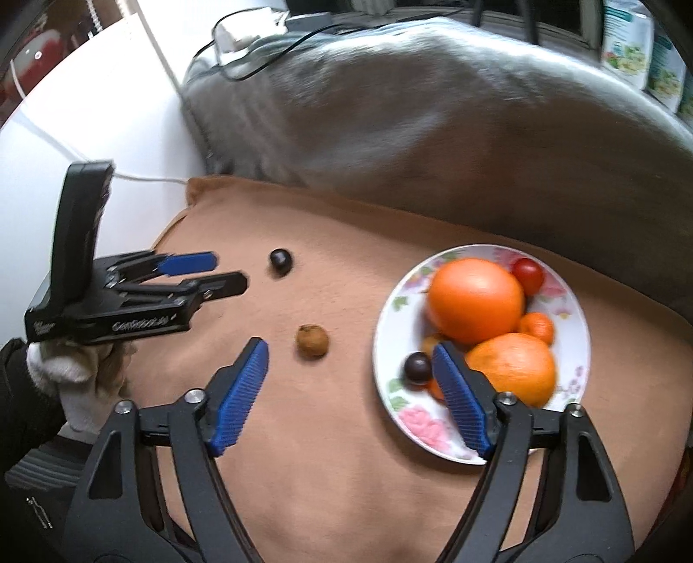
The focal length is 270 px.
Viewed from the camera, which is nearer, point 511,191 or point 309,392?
point 511,191

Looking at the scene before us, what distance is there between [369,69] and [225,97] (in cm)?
21.3

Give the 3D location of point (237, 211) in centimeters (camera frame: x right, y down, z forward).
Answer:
(-16.8, -9.2, 37.1)

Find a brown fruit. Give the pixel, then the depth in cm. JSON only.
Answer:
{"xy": [312, 341], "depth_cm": 21.8}

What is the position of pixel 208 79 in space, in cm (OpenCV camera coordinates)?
(-19.3, -26.9, 25.9)

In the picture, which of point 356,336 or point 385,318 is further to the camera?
point 356,336

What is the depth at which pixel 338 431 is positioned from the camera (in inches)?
7.56

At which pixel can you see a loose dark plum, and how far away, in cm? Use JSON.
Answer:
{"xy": [280, 261], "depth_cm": 27.9}

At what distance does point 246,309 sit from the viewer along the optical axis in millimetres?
277

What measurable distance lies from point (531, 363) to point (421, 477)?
4.77 inches

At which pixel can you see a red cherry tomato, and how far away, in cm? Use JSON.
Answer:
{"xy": [528, 271], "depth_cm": 17.7}

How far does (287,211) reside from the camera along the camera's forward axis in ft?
1.117

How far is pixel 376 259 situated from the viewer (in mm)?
271

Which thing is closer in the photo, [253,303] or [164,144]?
[253,303]

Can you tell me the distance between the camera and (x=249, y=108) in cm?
25.8

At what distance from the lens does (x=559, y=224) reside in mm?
177

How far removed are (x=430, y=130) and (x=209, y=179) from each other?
1.200 ft

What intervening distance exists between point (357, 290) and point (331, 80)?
7.76 inches

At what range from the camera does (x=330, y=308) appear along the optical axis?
0.835ft

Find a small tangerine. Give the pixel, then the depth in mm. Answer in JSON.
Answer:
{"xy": [537, 327], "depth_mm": 161}

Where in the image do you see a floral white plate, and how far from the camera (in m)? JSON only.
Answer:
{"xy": [433, 429], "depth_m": 0.158}

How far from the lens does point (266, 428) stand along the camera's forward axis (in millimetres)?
204
